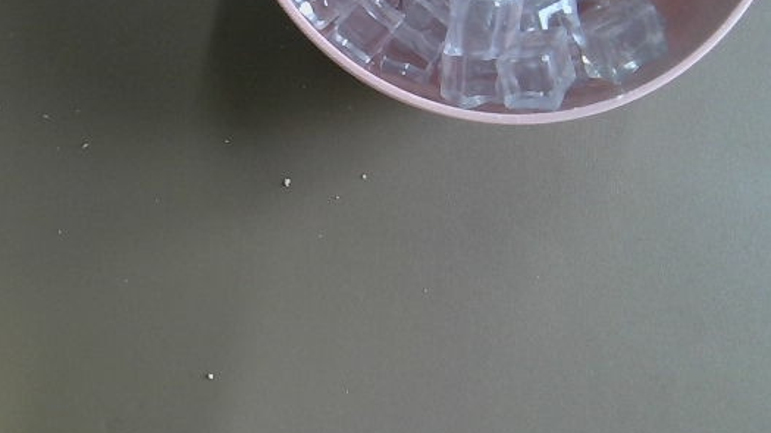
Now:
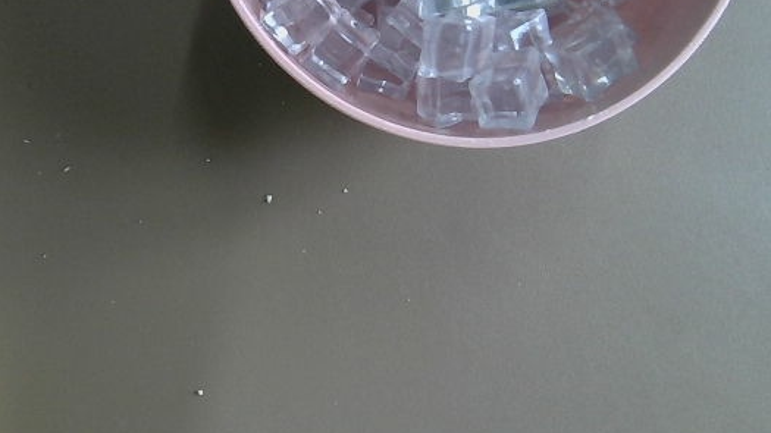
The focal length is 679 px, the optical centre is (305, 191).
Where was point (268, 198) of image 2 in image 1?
[286, 182]
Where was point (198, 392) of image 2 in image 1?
[209, 376]
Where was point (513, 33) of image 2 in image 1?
[541, 13]
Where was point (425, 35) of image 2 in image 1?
[451, 13]
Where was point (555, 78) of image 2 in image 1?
[583, 62]
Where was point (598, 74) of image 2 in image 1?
[626, 58]
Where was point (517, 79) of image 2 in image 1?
[545, 56]
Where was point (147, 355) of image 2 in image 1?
[158, 336]
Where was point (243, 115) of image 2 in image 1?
[263, 97]
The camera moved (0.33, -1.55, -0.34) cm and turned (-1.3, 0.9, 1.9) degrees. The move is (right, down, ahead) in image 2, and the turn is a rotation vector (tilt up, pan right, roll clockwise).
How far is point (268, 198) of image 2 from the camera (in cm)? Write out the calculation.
Same point in image 1: (286, 182)
Lens distortion: small
With the camera's turn undone = (286, 182) rotated by (1.3, -0.9, -1.9) degrees = (275, 167)
Parallax in y = 167 − 198 = -31 px
Pixels from centre = 167 − 191 = -24 px
Depth = (focal length × move down − pixels from centre × move ahead) ÷ parallax = (679 × (-1.55) − (-24) × (-0.34)) ÷ (-31) = (-1052.45 − 8.16) ÷ (-31) = -1060.61 ÷ (-31) = 34.2 cm
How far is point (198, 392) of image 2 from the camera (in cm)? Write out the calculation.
Same point in image 1: (209, 376)
Lens distortion: small
With the camera's turn undone = (209, 376) rotated by (1.3, -0.9, -1.9) degrees = (205, 363)
Parallax in y = 363 − 392 = -29 px
Pixels from centre = 363 − 191 = 172 px
Depth = (focal length × move down − pixels from centre × move ahead) ÷ parallax = (679 × (-1.55) − 172 × (-0.34)) ÷ (-29) = (-1052.45 − (-58.48)) ÷ (-29) = -993.97 ÷ (-29) = 34.3 cm
